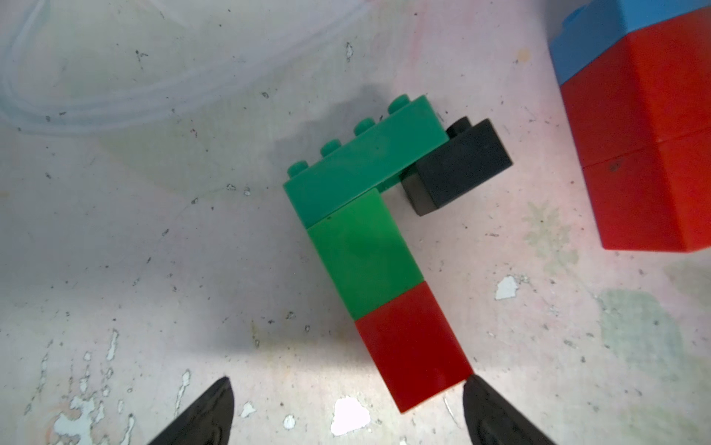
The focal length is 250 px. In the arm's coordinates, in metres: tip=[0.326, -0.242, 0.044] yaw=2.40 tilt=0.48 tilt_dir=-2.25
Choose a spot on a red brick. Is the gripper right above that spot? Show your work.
Red brick: pixel (413, 342)
Where the gripper would land: (349, 345)
Offset right in the image ≈ 0.024 m
Offset up in the image ≈ 0.015 m
Image right, in the arm's axes = (cos(yaw), sin(yaw)) = (cos(2.40), sin(2.40)) = (-0.737, 0.675)
Image up, in the arm's axes = (-sin(yaw), cos(yaw)) = (-0.675, -0.737)
Move = offset right · image right + offset up · image up = 0.024 · (-0.737, 0.675) + 0.015 · (-0.675, -0.737) = (-0.028, 0.005) m
New position = tip + move = (0.326, -0.242) + (-0.028, 0.005) = (0.298, -0.237) m
Length of the move = √((-0.028)² + 0.005²) = 0.028 m
Lined up (within 0.02 m)? 0.028 ≥ 0.02, so no
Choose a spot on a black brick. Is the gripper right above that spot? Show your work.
Black brick: pixel (461, 165)
Where the gripper would land: (349, 345)
Offset right in the image ≈ 0.043 m
Offset up in the image ≈ 0.076 m
Image right, in the arm's axes = (cos(yaw), sin(yaw)) = (cos(2.40), sin(2.40)) = (-0.737, 0.675)
Image up, in the arm's axes = (-sin(yaw), cos(yaw)) = (-0.675, -0.737)
Move = offset right · image right + offset up · image up = 0.043 · (-0.737, 0.675) + 0.076 · (-0.675, -0.737) = (-0.083, -0.027) m
New position = tip + move = (0.326, -0.242) + (-0.083, -0.027) = (0.243, -0.269) m
Length of the move = √((-0.083)² + (-0.027)²) = 0.087 m
Lined up (within 0.02 m)? 0.087 ≥ 0.02, so no
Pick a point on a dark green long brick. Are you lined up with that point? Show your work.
Dark green long brick: pixel (361, 162)
Where the gripper would land: (349, 345)
Offset right in the image ≈ 0.005 m
Offset up in the image ≈ 0.077 m
Image right, in the arm's axes = (cos(yaw), sin(yaw)) = (cos(2.40), sin(2.40)) = (-0.737, 0.675)
Image up, in the arm's axes = (-sin(yaw), cos(yaw)) = (-0.675, -0.737)
Move = offset right · image right + offset up · image up = 0.005 · (-0.737, 0.675) + 0.077 · (-0.675, -0.737) = (-0.056, -0.053) m
New position = tip + move = (0.326, -0.242) + (-0.056, -0.053) = (0.270, -0.295) m
Length of the move = √((-0.056)² + (-0.053)²) = 0.077 m
Lined up (within 0.02 m)? 0.077 ≥ 0.02, so no
